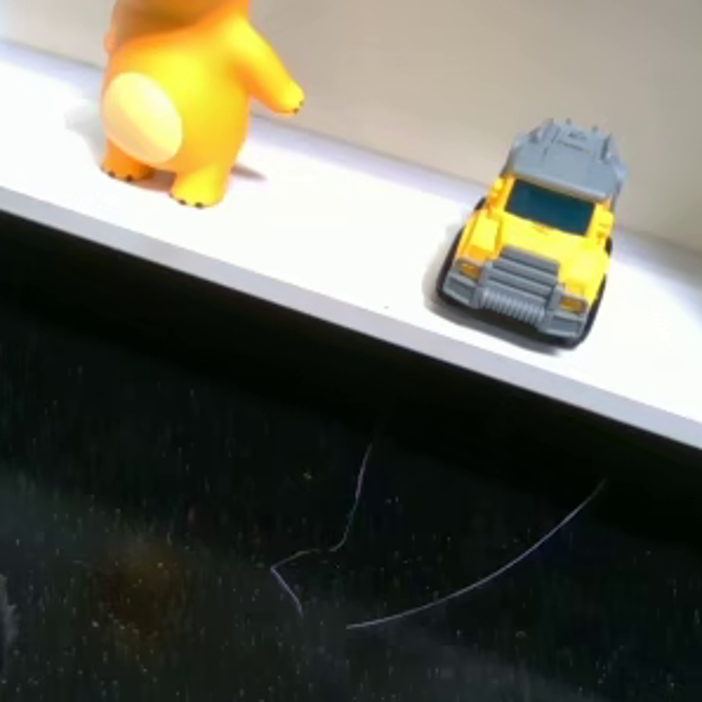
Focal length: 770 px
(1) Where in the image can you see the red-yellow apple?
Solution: no red-yellow apple visible
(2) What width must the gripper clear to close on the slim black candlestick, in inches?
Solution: not in the image
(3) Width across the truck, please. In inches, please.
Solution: 2.1 inches
